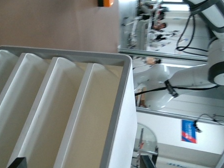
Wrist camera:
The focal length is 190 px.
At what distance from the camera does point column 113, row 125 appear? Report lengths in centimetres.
27.8 centimetres or so.
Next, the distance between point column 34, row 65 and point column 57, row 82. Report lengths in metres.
About 0.069 metres apart.
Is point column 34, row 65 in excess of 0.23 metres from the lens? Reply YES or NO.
YES
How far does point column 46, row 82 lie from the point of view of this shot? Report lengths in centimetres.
Close to 31.6 centimetres.
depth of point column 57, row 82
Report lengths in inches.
Its depth is about 13.5 inches.
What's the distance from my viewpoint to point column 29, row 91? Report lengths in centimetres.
It's roughly 35.4 centimetres from the lens.
